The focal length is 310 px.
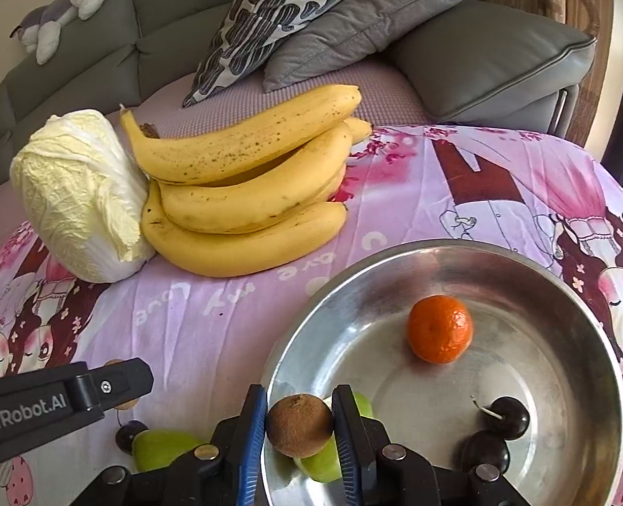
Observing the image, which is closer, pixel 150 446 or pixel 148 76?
pixel 150 446

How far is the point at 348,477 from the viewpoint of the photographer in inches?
2.66

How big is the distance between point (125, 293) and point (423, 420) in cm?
27.3

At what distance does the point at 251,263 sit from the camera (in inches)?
9.46

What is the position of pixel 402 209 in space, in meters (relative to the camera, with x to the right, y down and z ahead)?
(0.080, -0.040, 0.267)

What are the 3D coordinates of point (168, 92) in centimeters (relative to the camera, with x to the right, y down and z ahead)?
(-36.8, -45.3, 69.7)

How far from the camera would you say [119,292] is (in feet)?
0.854

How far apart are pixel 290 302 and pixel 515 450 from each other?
186 mm

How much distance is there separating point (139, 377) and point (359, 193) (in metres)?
0.237

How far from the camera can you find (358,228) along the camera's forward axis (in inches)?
10.25

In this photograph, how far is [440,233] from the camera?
24.3 cm

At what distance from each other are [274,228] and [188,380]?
0.429 feet

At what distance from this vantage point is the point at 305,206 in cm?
24.2

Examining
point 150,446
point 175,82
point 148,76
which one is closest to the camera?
point 150,446

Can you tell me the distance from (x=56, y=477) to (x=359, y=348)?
0.282 meters

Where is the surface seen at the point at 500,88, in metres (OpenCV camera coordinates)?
(0.248, -0.232, 0.318)

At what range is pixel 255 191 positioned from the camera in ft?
0.722

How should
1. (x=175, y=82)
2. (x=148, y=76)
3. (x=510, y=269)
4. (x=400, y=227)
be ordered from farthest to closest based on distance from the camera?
(x=148, y=76), (x=175, y=82), (x=400, y=227), (x=510, y=269)

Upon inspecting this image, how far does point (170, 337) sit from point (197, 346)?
0.027 metres

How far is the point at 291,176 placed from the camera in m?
0.224

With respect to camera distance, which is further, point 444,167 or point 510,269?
point 444,167

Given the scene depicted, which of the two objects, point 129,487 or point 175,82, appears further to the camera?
point 175,82

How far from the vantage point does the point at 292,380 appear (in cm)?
16.6
